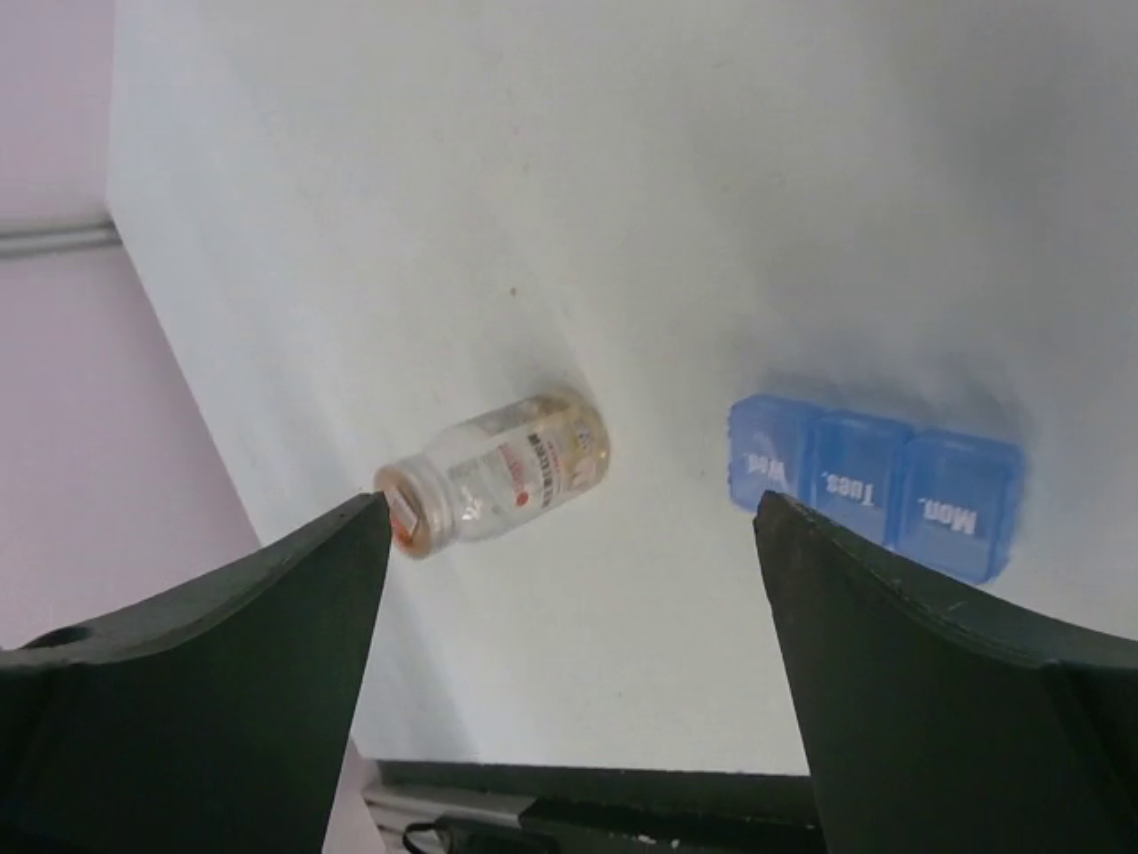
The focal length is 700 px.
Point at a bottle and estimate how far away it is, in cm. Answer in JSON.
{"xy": [511, 463], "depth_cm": 27.9}
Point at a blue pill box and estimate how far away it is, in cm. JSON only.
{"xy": [962, 481], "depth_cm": 18.5}
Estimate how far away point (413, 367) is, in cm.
41.2
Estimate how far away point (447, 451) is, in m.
0.273
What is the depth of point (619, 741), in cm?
38.2
